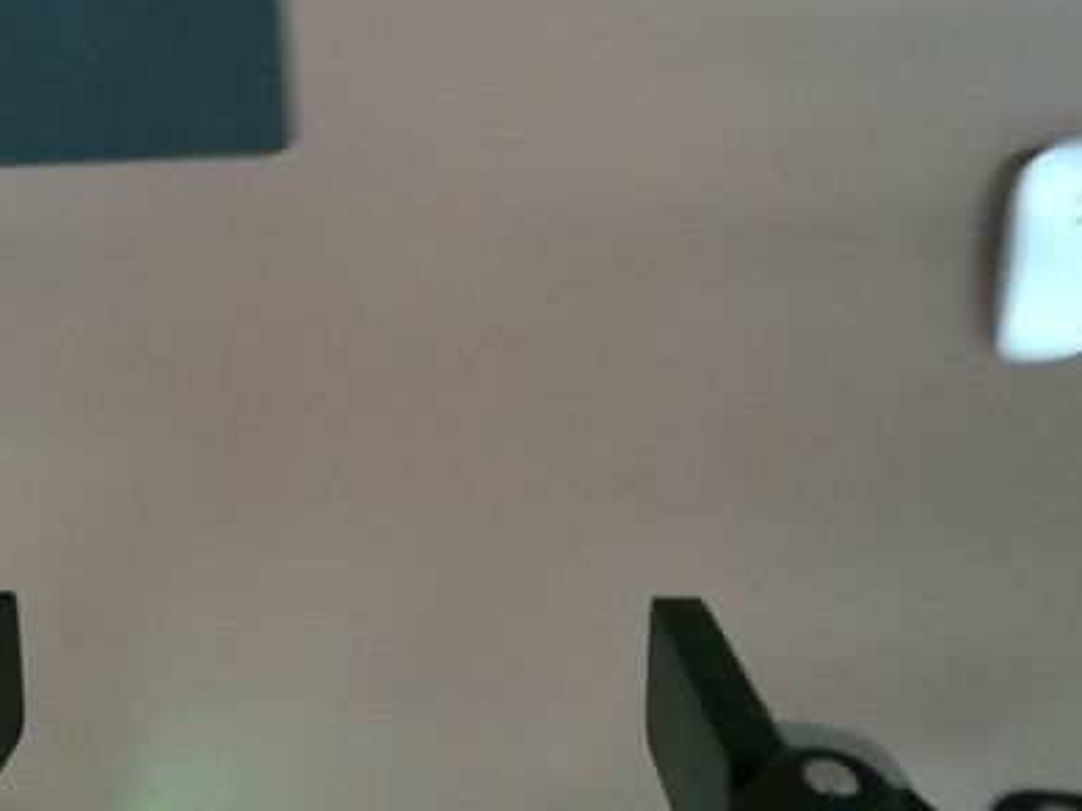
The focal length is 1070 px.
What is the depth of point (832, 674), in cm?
63.1
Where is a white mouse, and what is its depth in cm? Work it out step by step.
Location: (1075, 216)
Edge pixels: (1063, 357), (1081, 140)
Span in pixels = sqrt((1081 - 1063)^2 + (357 - 140)^2) = 218 px
Actual span: about 11.3 cm
Distance from the camera = focal length * actual span / span in pixels = 1070 * 11.3 / 218 = 55.5 cm
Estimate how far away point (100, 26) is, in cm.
51.5
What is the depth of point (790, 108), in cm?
52.8
